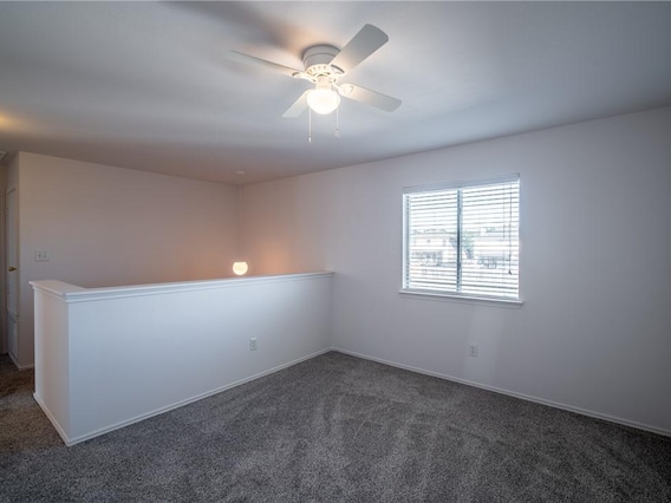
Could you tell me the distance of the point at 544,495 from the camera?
188 centimetres

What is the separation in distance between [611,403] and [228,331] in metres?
3.30

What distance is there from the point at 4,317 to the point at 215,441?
12.6ft

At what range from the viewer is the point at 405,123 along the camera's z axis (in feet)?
9.40

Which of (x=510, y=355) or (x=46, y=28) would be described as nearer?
(x=46, y=28)

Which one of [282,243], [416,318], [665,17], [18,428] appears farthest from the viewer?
[282,243]

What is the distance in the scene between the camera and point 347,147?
355 cm

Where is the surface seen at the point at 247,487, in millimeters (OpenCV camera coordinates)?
(-494, 1329, 1954)

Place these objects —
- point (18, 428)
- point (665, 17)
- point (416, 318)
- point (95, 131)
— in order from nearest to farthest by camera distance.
1. point (665, 17)
2. point (18, 428)
3. point (95, 131)
4. point (416, 318)

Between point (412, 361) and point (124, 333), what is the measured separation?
2.78 m

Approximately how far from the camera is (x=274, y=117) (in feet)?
9.09

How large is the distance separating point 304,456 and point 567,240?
2.66 metres

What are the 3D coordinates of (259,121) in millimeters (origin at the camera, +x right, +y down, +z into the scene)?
(-625, -1075, 2851)

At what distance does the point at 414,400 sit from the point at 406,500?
124cm

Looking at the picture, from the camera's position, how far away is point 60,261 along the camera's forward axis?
4.03 m

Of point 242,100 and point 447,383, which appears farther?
point 447,383

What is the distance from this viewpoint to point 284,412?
2.82 meters

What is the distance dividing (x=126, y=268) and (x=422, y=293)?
148 inches

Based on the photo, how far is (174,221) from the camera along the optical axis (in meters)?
5.01

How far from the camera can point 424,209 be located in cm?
377

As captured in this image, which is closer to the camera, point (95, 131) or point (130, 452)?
point (130, 452)

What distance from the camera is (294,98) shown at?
239 centimetres

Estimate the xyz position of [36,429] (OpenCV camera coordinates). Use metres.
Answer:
(-2.19, 1.30, 2.57)
